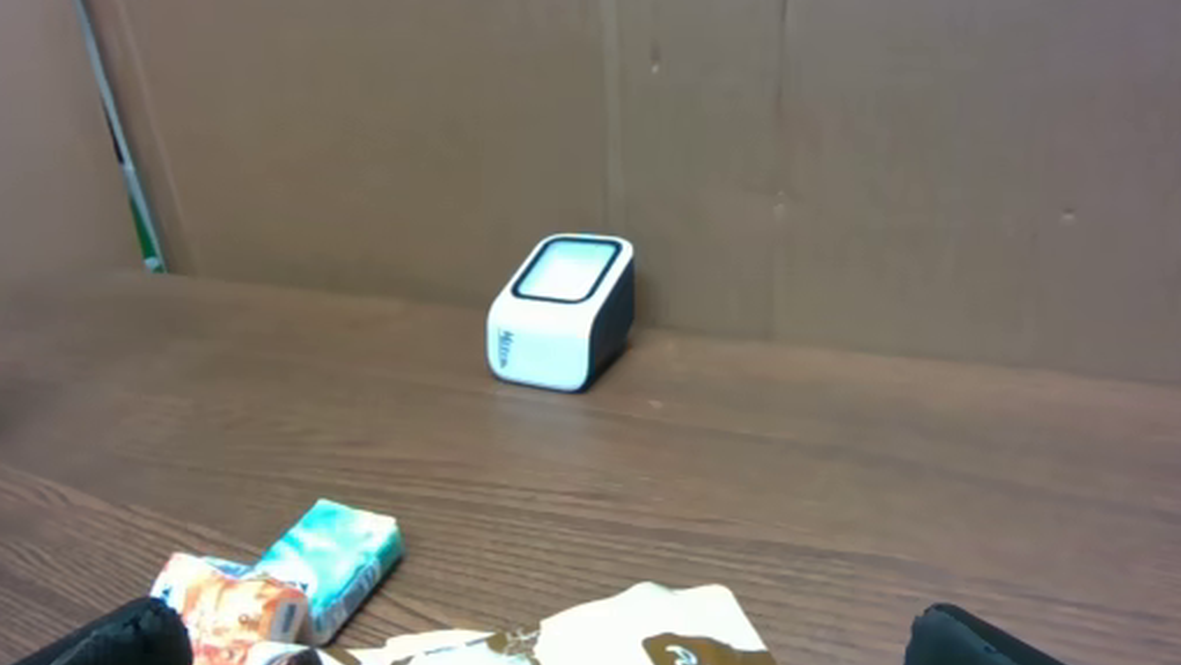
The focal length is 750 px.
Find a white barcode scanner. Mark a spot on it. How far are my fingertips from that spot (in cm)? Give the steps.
Where the fingertips would meet: at (549, 639), depth ≈ 9.5 cm
White barcode scanner: at (561, 318), depth ≈ 56.0 cm
Ahead = object depth − fingertip depth = 56.0 − 9.5 = 46.5 cm
Right of the fingertips ≈ 0.8 cm
Down from the fingertips ≈ -6.8 cm
Straight-line distance = √(ahead² + right² + down²) = √(46.5² + 0.8² + (-6.8)²) = 47.0 cm
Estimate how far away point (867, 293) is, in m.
0.585
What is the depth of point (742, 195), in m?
0.599
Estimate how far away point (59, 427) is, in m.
0.592
